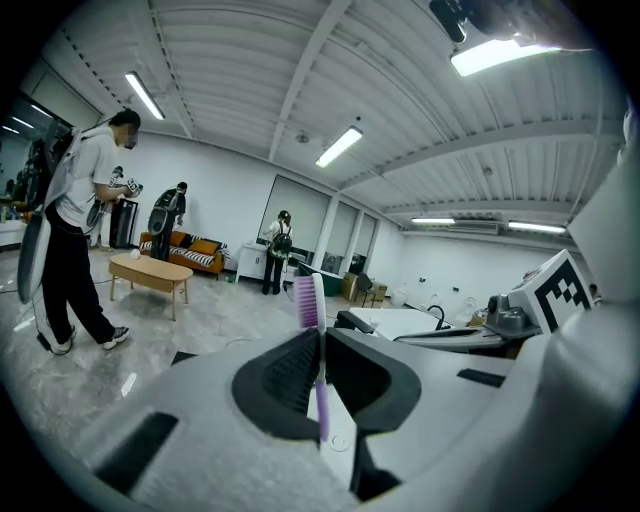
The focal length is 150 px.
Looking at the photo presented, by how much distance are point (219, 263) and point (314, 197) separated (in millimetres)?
2749

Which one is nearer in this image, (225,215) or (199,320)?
(199,320)

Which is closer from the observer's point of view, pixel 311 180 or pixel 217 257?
pixel 217 257

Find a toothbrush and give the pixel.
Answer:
[307, 301]

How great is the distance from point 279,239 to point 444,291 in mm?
4549

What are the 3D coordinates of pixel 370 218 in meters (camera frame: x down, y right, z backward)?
(-1.184, 1.631, -4.656)

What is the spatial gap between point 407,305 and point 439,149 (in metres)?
4.494

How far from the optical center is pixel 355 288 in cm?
369.8

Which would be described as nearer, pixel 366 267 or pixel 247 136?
pixel 247 136

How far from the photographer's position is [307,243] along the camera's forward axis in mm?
3977

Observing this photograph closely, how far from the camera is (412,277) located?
4.548 m

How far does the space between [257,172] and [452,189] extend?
162.78 inches

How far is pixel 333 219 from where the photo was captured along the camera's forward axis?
404.2 cm

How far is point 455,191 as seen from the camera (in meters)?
2.237

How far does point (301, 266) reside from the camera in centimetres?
334.4

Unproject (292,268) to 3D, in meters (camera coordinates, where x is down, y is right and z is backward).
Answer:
(0.333, -0.680, -3.708)

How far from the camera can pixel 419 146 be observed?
1641 mm

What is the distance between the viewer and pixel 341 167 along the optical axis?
2938mm
